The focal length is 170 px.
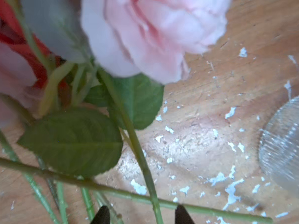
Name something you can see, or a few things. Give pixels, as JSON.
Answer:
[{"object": "pink bloom", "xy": [154, 24]}]

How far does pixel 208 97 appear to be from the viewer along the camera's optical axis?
140 mm

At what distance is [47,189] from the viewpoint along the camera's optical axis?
0.138m

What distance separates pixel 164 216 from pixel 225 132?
0.321 ft

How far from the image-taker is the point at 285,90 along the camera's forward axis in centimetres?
14.9

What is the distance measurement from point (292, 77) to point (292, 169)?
7.1cm

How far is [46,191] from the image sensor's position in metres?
0.138

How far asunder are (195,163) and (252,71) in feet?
0.283

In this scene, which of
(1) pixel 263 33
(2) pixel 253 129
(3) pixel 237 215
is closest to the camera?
(1) pixel 263 33

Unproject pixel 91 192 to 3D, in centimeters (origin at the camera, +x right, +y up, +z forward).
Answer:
(-5.2, -6.6, 14.2)

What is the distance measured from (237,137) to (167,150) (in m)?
0.065

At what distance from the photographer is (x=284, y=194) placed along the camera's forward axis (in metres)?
0.182

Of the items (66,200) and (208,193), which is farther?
(208,193)

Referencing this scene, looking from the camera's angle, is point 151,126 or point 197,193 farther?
point 197,193

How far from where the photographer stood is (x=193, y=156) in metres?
0.152

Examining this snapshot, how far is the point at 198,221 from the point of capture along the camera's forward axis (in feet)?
0.569

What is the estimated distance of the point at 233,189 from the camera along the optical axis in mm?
170

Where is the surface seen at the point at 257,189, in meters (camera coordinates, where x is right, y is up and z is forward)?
(0.110, -0.074, 0.174)
